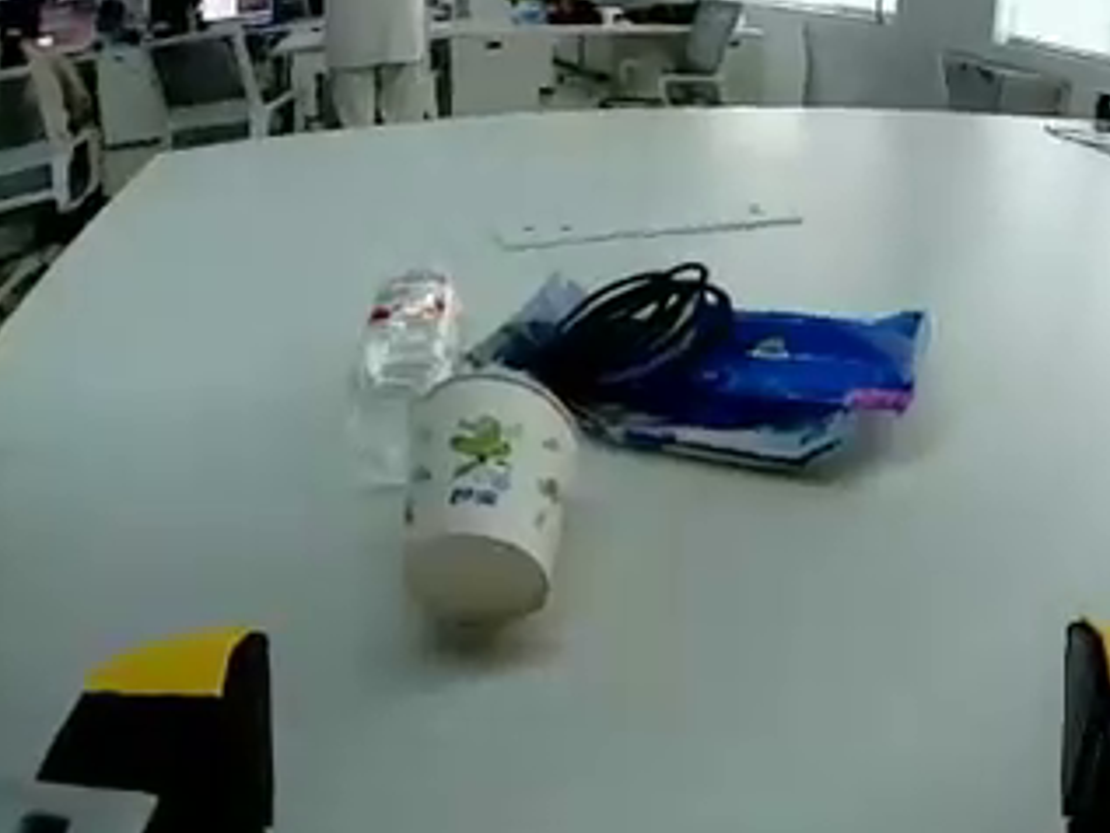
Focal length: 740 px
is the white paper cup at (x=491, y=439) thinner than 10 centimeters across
yes
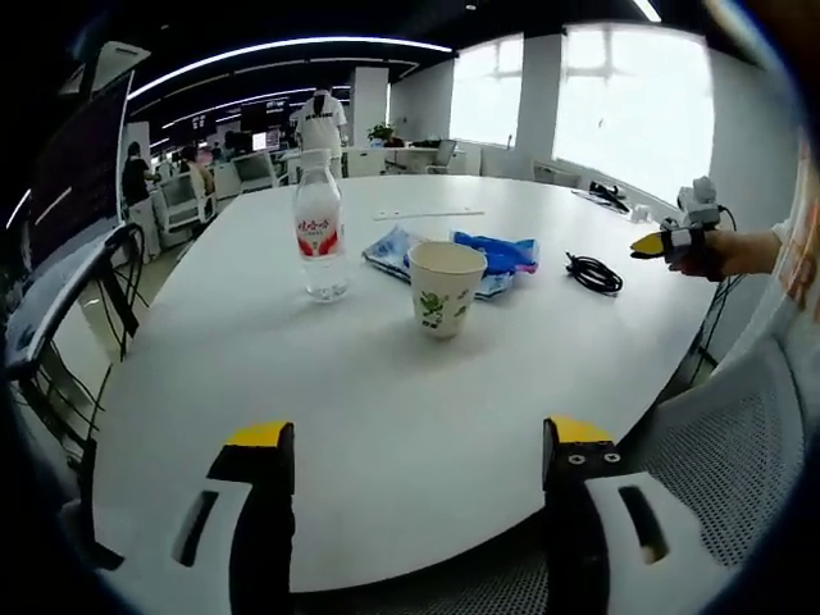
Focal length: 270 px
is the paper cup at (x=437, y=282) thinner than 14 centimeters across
yes
